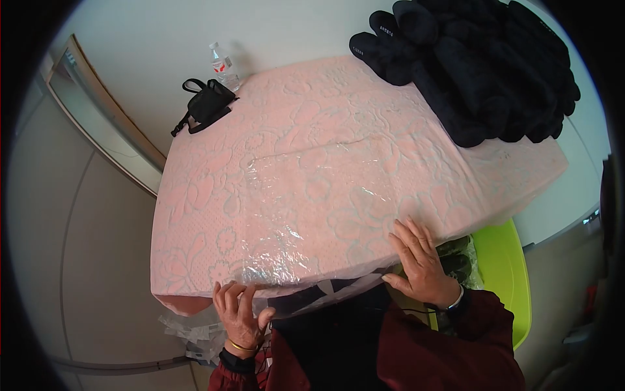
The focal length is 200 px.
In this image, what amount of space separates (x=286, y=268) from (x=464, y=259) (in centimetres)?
89.1

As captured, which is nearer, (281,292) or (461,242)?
(281,292)

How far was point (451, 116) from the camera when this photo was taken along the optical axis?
36.6 centimetres

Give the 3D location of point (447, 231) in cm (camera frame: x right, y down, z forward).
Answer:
(27.0, 5.4, 32.9)

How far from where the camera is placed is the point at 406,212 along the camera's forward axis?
1.184 ft

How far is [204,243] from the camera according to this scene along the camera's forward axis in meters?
0.392

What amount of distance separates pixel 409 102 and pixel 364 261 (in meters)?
0.481

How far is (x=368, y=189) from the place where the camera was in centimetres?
39.0

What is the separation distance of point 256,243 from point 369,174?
27.0 cm

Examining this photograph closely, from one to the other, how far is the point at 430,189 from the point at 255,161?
401 millimetres

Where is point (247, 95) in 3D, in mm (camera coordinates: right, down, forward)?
(-230, -391, 613)

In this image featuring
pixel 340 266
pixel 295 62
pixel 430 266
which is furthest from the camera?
pixel 295 62

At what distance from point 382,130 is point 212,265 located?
0.503 metres

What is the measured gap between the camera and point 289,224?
382 millimetres

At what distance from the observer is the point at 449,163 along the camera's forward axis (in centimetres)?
38.8

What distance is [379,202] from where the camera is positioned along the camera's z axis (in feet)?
1.233

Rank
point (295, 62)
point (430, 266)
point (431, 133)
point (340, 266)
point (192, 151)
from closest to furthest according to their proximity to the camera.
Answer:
point (430, 266)
point (340, 266)
point (431, 133)
point (192, 151)
point (295, 62)

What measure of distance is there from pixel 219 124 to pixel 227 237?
0.383 m

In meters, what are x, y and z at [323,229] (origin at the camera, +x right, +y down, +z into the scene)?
(0.022, 0.047, 0.369)

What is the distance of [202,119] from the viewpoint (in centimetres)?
57.8

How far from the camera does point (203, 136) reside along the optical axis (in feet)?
1.793

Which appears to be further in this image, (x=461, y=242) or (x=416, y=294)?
(x=461, y=242)

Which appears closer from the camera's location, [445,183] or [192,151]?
[445,183]
